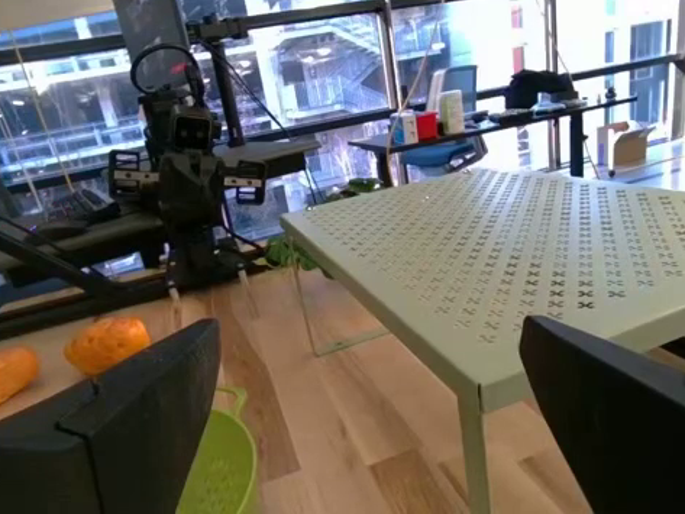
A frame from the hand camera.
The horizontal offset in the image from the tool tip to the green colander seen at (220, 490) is 8.4 centimetres left.
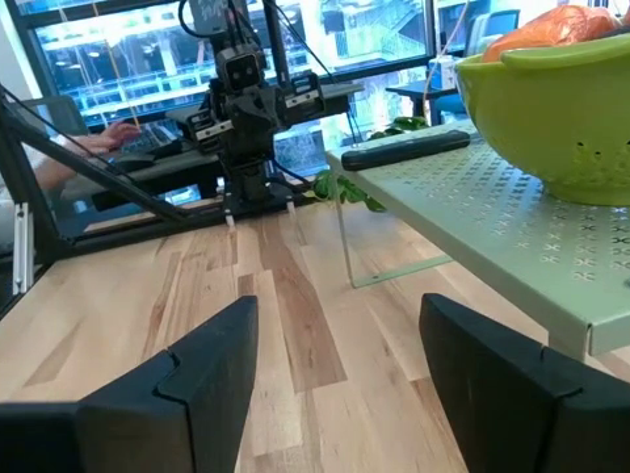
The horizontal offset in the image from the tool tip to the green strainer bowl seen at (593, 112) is 9.2 centimetres right.
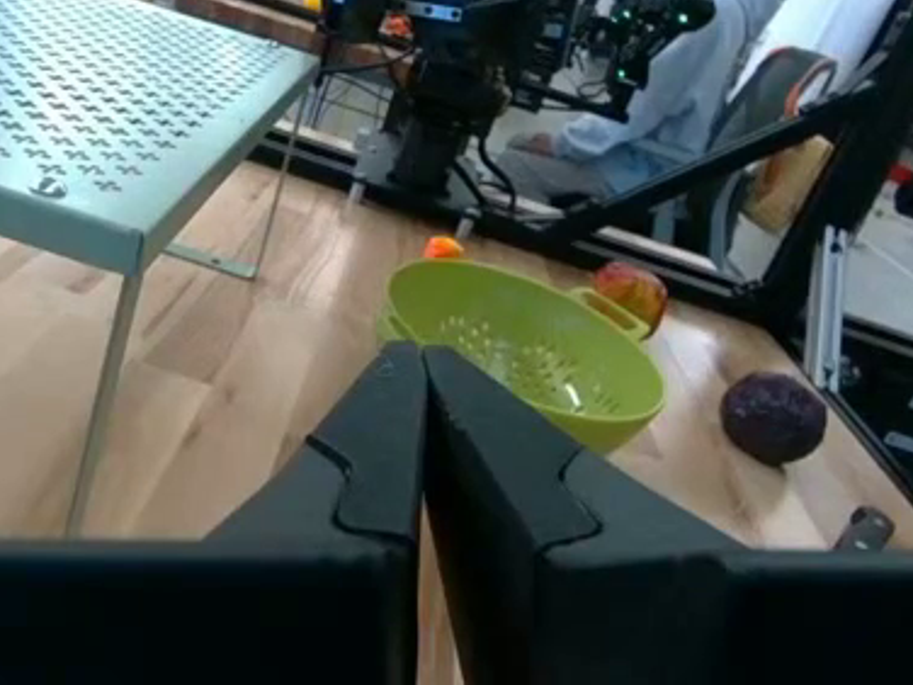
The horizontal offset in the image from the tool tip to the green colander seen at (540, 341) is 10.3 centimetres right.
